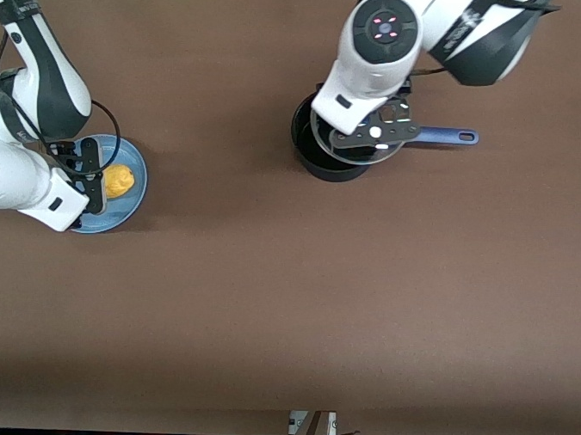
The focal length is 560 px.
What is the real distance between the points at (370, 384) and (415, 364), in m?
0.086
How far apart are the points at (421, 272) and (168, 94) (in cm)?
62.4
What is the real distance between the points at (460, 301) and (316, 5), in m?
0.683
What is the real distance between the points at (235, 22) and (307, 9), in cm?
16.0
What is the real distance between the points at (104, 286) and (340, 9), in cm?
73.7
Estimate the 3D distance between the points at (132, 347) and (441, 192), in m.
0.640
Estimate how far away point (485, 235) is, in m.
1.067
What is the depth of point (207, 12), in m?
1.228
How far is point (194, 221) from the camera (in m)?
1.075
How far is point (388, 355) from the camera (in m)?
1.000
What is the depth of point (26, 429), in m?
0.960
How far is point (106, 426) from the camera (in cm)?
95.6
